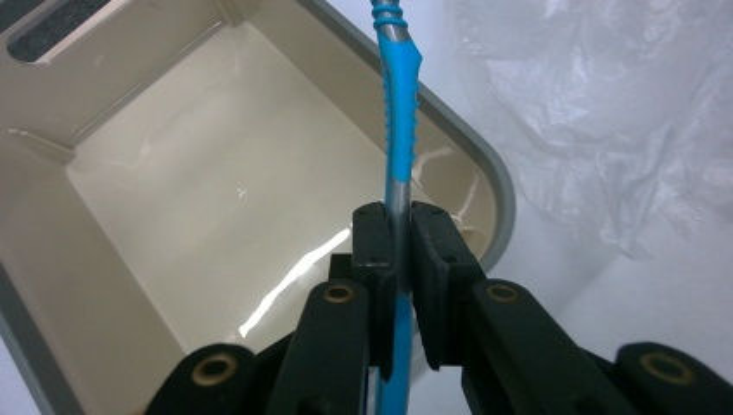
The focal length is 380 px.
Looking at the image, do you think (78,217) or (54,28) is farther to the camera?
(78,217)

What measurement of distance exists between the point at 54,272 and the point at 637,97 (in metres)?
0.350

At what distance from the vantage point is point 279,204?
0.793 feet

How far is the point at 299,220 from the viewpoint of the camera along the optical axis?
0.779 ft

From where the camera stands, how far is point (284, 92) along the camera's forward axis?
10.29 inches

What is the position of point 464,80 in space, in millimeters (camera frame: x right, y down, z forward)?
(66, -87, 254)

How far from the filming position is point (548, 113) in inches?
9.51

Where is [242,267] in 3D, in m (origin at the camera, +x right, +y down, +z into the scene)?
(-0.077, 0.037, 0.234)

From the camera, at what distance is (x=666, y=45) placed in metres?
0.243

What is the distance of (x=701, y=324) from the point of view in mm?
203

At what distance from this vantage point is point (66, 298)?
184 millimetres

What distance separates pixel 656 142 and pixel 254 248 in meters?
0.257

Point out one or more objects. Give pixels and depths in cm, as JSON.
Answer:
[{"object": "beige bin", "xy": [173, 173], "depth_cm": 25.6}, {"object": "blue toothbrush", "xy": [398, 111], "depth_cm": 8.5}]

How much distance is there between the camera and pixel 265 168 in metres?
0.249

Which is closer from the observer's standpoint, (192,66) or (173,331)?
(173,331)

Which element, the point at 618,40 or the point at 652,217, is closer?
the point at 652,217

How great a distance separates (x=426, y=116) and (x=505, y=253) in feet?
0.349

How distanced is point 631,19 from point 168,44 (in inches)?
12.69
